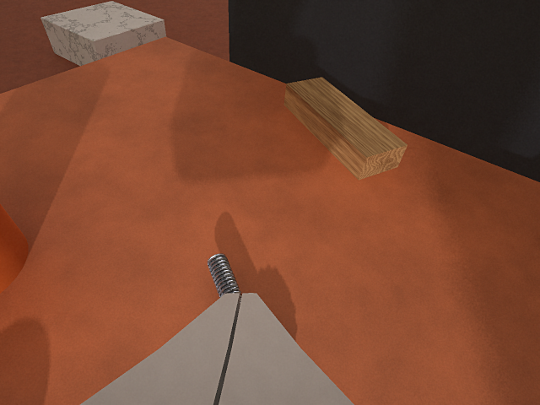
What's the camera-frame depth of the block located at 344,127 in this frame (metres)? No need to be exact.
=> Looks like 0.28 m.
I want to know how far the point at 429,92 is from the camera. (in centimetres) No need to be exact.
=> Close to 43 cm.
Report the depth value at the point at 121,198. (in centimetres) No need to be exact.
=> Its depth is about 24 cm.
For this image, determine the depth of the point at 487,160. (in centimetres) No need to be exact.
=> The point at 487,160 sits about 44 cm away.
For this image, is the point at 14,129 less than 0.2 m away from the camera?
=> No
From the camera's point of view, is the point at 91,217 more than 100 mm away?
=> Yes
